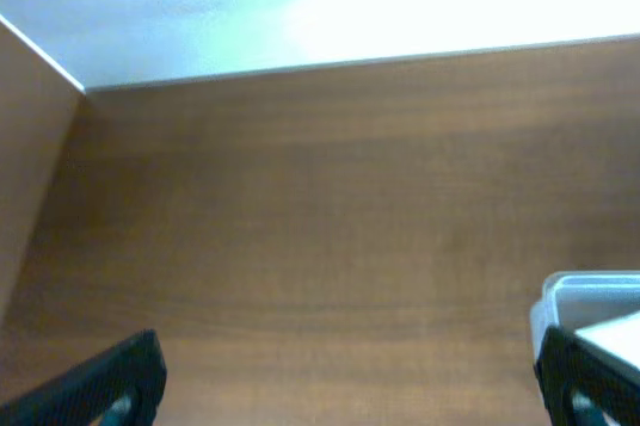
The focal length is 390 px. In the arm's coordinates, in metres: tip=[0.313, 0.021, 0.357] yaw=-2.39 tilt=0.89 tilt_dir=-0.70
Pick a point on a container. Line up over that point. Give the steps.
Container: at (588, 298)
Going straight down, the gripper lands at: (401, 379)
Error right in the image ≈ 0.210 m
Error up in the image ≈ 0.084 m
Image right, in the arm's axes = (cos(yaw), sin(yaw)) = (cos(-2.39), sin(-2.39)) = (-0.731, -0.683)
Image up, in the arm's axes = (-sin(yaw), cos(yaw)) = (0.683, -0.731)
Move = error right × image right + error up × image up = 0.210 × (-0.731, -0.683) + 0.084 × (0.683, -0.731) = (-0.096, -0.205) m
New position = tip + move = (0.313, 0.021) + (-0.096, -0.205) = (0.217, -0.184) m
Distance to move = √((-0.096)² + (-0.205)²) = 0.226 m
Already lined up (within 0.02 m)? 0.226 ≥ 0.02, so no
